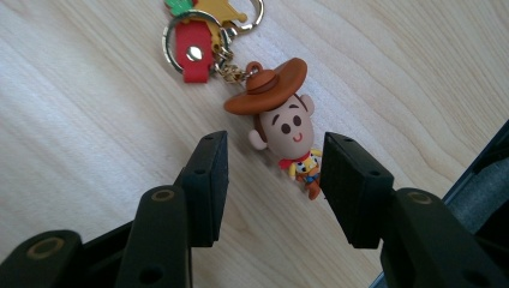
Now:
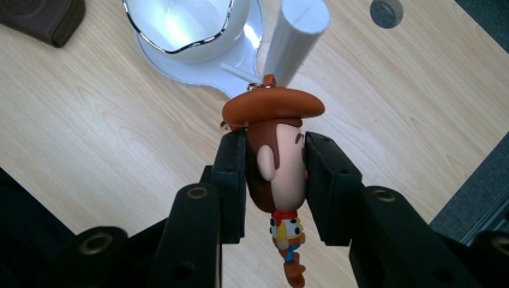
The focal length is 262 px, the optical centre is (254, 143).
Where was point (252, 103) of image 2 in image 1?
moved
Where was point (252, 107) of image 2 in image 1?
moved
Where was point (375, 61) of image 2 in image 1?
out of view
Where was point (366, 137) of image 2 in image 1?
out of view
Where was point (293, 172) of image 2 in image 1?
moved
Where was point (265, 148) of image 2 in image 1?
moved
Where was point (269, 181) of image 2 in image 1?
moved
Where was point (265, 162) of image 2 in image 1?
moved
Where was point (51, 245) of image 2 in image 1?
out of view
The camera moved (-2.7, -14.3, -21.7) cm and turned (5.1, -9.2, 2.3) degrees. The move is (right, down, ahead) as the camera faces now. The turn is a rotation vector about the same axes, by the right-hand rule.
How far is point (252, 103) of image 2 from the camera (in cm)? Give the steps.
In image 1: it moved, so can't triangulate
Depth: about 9.3 cm
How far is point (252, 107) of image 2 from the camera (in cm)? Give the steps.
In image 1: it moved, so can't triangulate
Depth: about 9.3 cm
